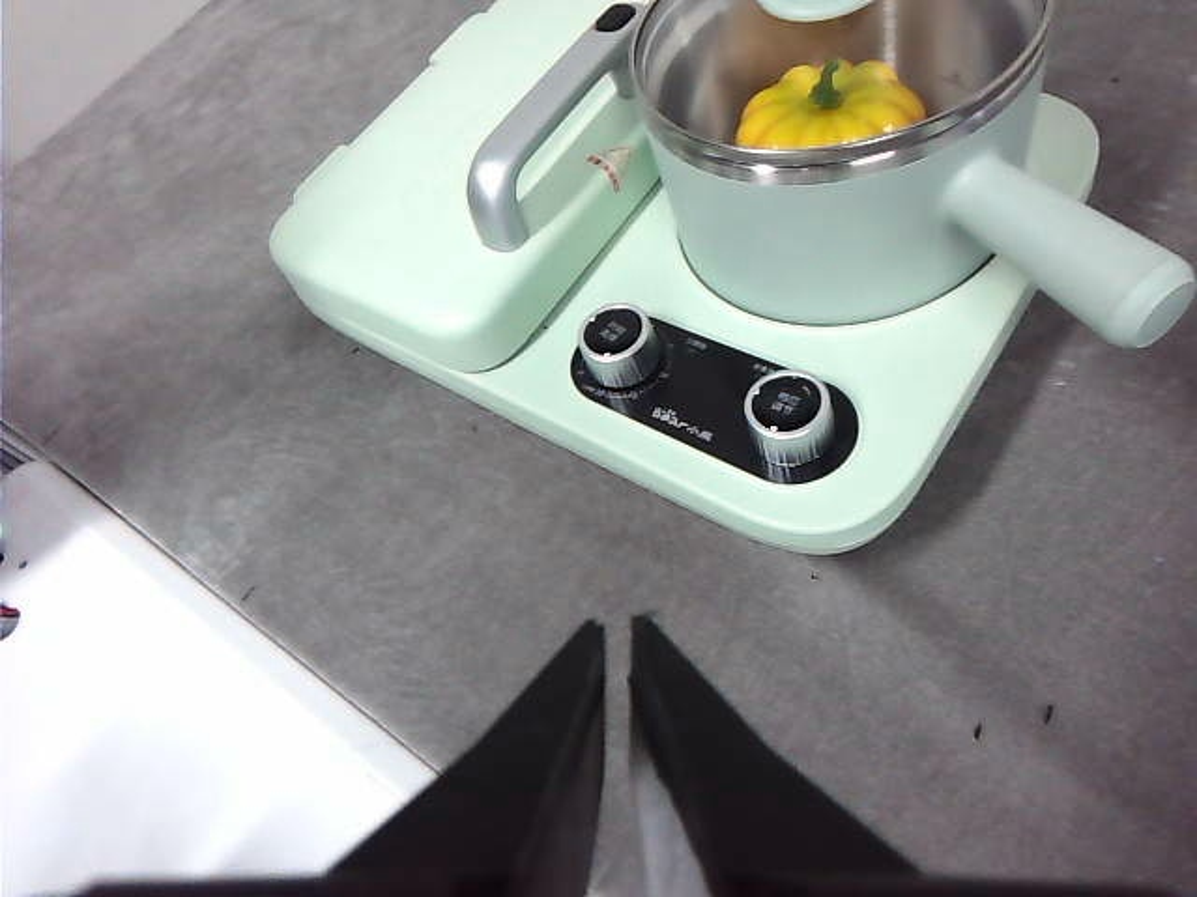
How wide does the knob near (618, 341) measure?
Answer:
3.1 centimeters
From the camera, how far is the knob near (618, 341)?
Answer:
Somewhere near 36.3 centimeters.
